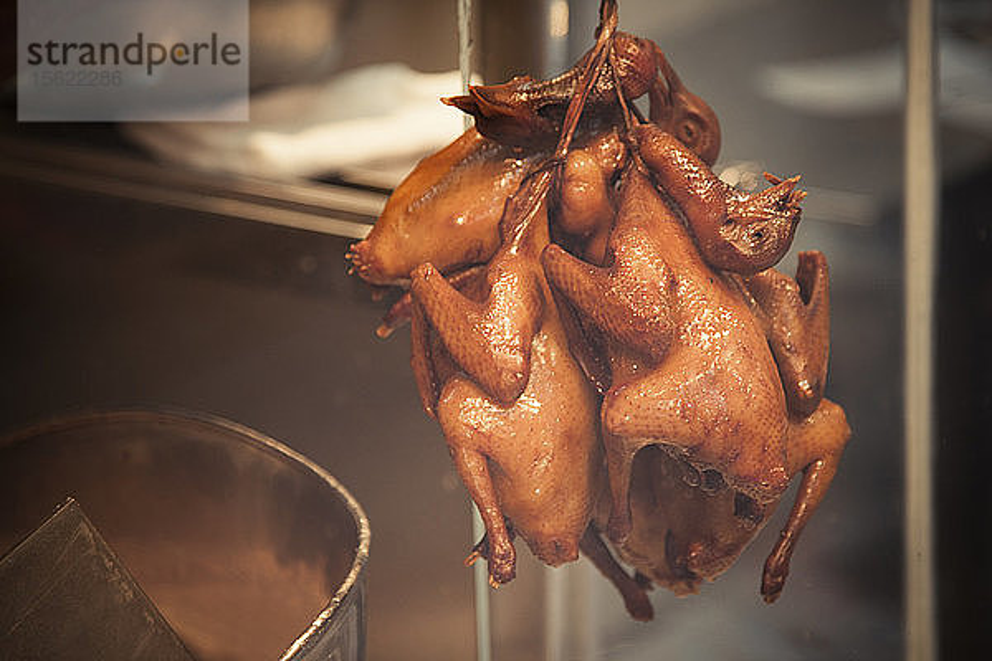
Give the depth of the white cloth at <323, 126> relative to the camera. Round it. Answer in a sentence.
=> The camera sees the white cloth at <323, 126> at a depth of 4 feet.
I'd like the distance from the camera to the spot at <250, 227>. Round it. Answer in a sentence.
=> The photo places the spot at <250, 227> at a depth of 4 feet.
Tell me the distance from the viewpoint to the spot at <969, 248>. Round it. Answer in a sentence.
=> The range from the camera to the spot at <969, 248> is 5 feet.
